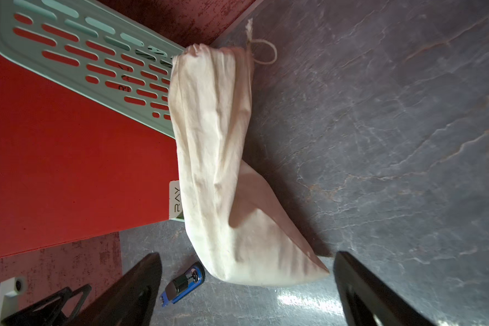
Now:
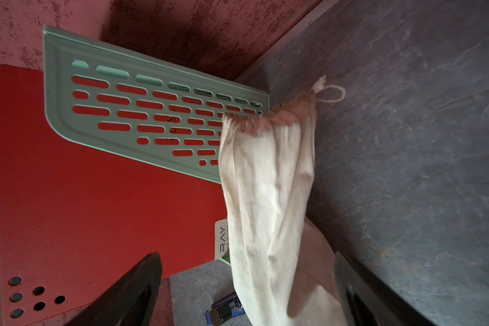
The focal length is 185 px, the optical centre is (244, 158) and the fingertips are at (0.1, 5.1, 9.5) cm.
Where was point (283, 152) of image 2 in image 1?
[221, 79]
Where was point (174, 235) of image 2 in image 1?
[126, 189]
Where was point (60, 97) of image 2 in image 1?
out of view
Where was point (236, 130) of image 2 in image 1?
[180, 56]
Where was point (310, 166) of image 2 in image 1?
[247, 104]
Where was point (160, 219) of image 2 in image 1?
[111, 170]
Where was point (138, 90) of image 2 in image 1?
[88, 32]
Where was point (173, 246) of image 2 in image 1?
[125, 200]
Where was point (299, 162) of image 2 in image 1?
[238, 98]
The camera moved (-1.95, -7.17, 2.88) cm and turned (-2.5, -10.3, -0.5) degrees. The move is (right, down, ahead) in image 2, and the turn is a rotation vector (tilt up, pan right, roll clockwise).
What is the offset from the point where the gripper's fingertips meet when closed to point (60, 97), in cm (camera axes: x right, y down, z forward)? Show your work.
Same point in image 1: out of view, so can't triangulate
Depth ≈ 15.2 cm
Right of the camera ≈ -15.2 cm
Down from the camera ≈ -4.6 cm
From the fingertips = (right, down, depth) − fingertips = (-15.2, -4.6, 15.2) − (0.1, 5.1, 9.5) = (-15.3, -9.7, 5.7) cm
Between the fingers? no
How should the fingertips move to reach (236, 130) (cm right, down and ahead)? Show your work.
Same point in image 1: (180, 56)
Lens distortion: small
With the camera's turn undone = (180, 56) rotated by (2.5, 10.3, 0.5) degrees = (215, 50)
Shift in y = 50 − 130 = -80 px
Pixels from centre = 50 − 158 = -108 px
Depth = (focal length × move down − pixels from centre × move ahead) / shift = (185 × (-7.17) − (-108) × 2.88) / (-80) = (-1326.45 − (-311.04)) / (-80) = -1015.41 / (-80) = 12.7 cm
Right of the camera = (x − centre x) × depth / focal length = (236 − 244) × 12.7 / 185 = -0.5 cm
Down from the camera = (y − centre y) × depth / focal length = (130 − 158) × 12.7 / 185 = -1.9 cm
From the fingertips = (right, down, depth) − fingertips = (-0.5, -1.9, 12.7) − (0.1, 5.1, 9.5) = (-0.6, -7.0, 3.2) cm
Between the fingers? no
